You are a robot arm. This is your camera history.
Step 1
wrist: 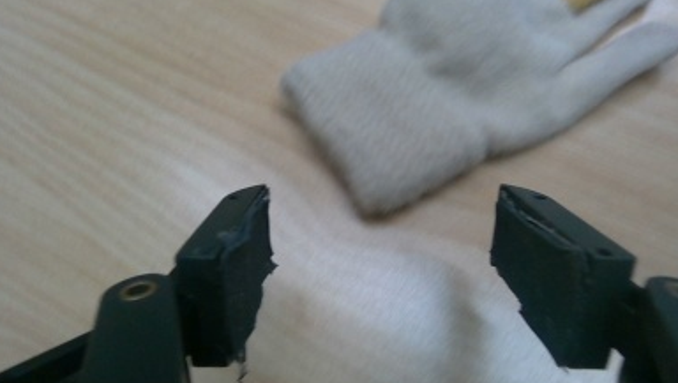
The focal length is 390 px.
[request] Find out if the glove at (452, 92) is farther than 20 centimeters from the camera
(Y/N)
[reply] N
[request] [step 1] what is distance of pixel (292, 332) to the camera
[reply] 12 centimeters
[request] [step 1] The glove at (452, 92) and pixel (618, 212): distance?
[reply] 8 centimeters
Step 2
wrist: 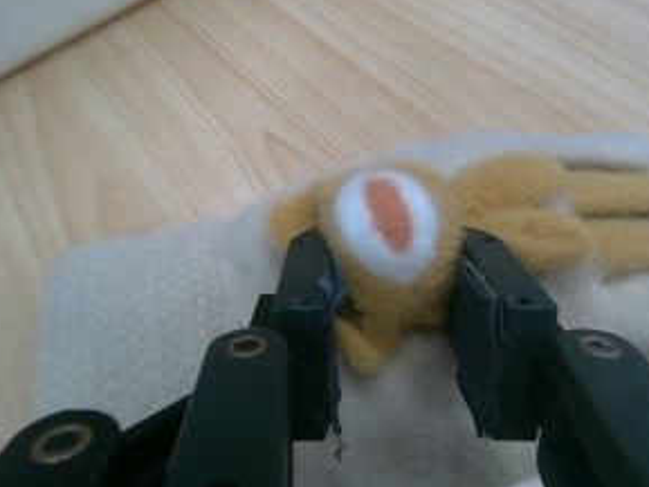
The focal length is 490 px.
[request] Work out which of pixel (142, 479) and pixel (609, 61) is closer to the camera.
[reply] pixel (142, 479)
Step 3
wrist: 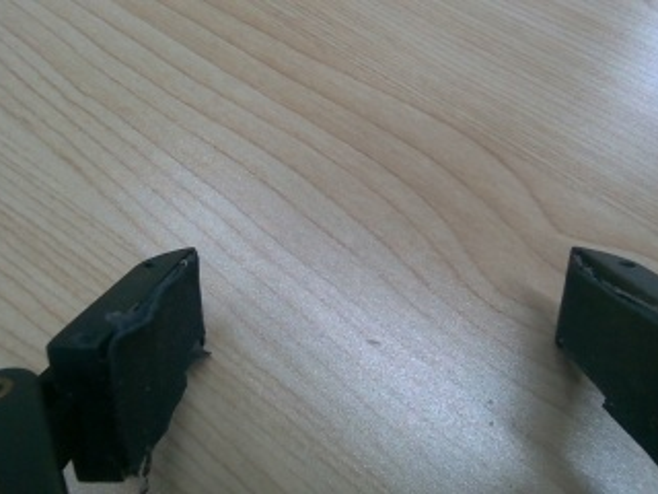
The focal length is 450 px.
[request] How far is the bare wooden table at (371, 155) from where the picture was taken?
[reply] 13 centimeters
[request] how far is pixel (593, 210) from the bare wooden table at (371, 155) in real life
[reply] 6 centimeters
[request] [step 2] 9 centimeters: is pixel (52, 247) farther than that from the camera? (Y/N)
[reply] Y
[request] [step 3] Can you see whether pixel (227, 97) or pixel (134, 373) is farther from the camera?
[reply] pixel (227, 97)
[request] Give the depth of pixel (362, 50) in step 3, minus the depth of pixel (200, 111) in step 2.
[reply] -4 centimeters
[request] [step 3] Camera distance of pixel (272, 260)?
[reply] 11 centimeters
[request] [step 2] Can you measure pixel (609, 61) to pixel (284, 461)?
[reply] 20 centimeters
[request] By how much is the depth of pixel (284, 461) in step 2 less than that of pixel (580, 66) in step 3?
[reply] 9 centimeters
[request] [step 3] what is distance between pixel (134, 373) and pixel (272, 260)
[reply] 5 centimeters
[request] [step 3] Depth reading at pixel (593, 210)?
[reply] 12 centimeters
